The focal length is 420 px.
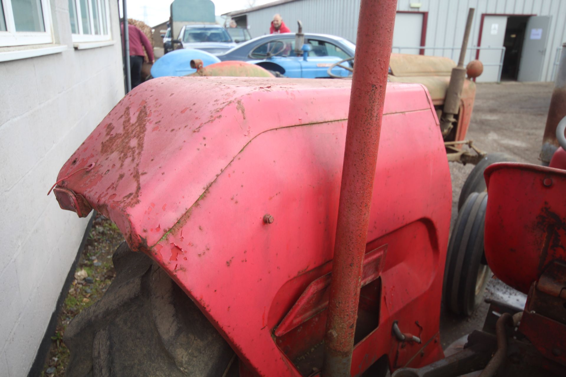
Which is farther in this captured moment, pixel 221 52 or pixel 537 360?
pixel 221 52

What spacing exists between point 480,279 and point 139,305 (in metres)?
2.46

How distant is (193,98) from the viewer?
3.59 feet

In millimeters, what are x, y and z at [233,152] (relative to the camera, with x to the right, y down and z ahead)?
(-113, -81, 954)

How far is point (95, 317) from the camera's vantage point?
118cm

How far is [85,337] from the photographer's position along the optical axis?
1.19 m

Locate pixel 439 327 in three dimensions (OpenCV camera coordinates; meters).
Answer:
(0.74, 0.66, 1.98)

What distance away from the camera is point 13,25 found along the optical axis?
2184 millimetres

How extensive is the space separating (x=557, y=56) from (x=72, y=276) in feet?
56.9

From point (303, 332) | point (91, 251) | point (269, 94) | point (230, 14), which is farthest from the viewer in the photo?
point (230, 14)

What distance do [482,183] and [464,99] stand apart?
1.11 metres

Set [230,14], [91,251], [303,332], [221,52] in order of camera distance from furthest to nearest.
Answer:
[230,14], [221,52], [91,251], [303,332]

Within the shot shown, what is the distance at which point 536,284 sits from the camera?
1451 millimetres

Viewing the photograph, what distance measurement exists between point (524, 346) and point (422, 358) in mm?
404

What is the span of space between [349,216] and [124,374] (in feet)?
2.25

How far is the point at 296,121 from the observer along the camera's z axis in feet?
3.67

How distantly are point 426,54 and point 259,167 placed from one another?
1466cm

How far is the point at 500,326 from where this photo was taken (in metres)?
1.64

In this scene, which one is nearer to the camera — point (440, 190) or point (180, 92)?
point (180, 92)

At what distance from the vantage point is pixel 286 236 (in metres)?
1.05

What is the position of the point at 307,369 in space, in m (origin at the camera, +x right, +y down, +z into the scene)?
(0.08, 0.58, 1.33)

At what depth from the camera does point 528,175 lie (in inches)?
56.2

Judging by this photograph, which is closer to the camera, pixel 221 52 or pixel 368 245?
pixel 368 245
